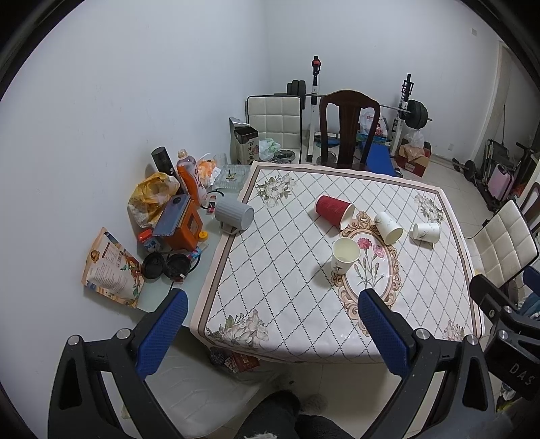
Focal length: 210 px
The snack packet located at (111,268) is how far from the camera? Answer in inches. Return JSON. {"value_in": 17.3}
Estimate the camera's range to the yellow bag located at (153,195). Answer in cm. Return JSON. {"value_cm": 56.9}
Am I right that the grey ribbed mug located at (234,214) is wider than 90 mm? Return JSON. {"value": true}
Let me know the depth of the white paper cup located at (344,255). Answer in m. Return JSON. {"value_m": 0.505}
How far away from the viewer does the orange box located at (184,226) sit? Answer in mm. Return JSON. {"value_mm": 558}
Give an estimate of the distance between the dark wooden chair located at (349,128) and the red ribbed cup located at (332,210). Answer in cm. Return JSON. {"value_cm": 95.1}
